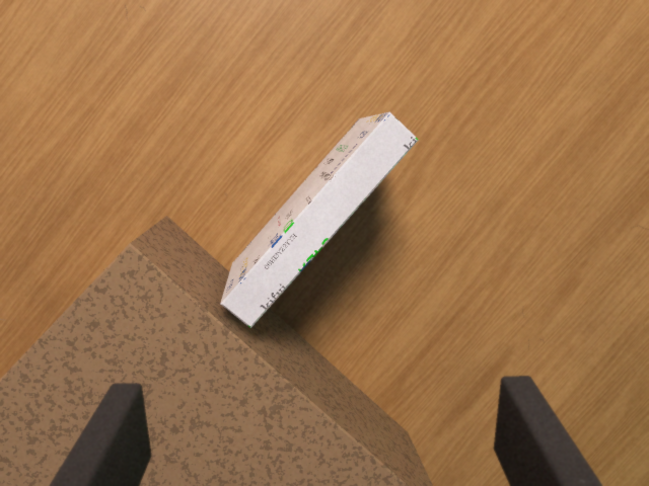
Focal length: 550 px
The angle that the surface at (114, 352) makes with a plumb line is 90°.
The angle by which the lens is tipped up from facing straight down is 12°.
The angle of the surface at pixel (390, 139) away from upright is 90°.
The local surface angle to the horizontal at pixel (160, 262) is 89°.
